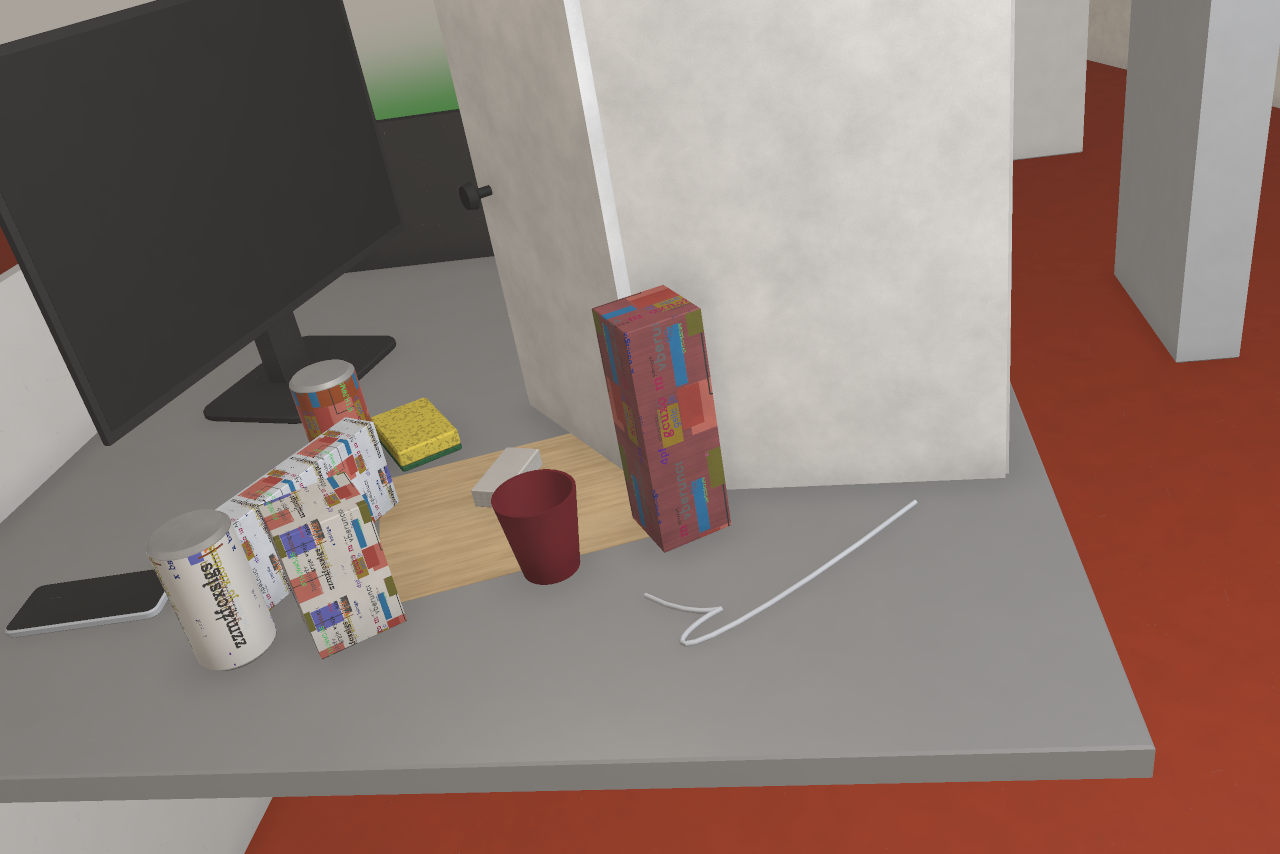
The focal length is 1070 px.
[request] Check which of pixel (66, 339) and the cup at (542, 533) is farther from the camera.
(1) the cup at (542, 533)
(2) pixel (66, 339)
[reply] 2
[request] Between pixel (1122, 310) and the monitor at (192, 197), which is nearer the lens?
(1) pixel (1122, 310)
(2) the monitor at (192, 197)
[reply] 2
[request] Tell me how far it is between pixel (1122, 310) and the monitor at (192, 197).
(1) 4590 millimeters
(2) 2201 millimeters
[reply] 2
[request] camera distance: the box at (333, 563) less than the sponge at (416, 434)?
(1) Yes
(2) No
[reply] 1
[request] How much distance separates the camera from pixel (551, 385)?
(1) 600 millimeters
(2) 1123 millimeters
[reply] 2
[request] So is pixel (148, 575) further from the camera than 500 millimeters, would you say?
(1) No
(2) Yes
[reply] 2
[request] Work out how far the box at (333, 563) is from the sponge at (416, 434).
(1) 309 millimeters
(2) 438 millimeters
[reply] 1
